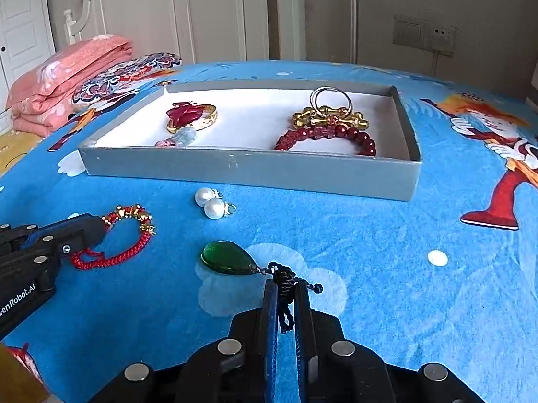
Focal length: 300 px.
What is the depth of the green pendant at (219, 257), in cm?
16.9
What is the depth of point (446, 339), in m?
0.119
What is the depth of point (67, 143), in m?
0.329
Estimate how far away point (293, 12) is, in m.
0.706
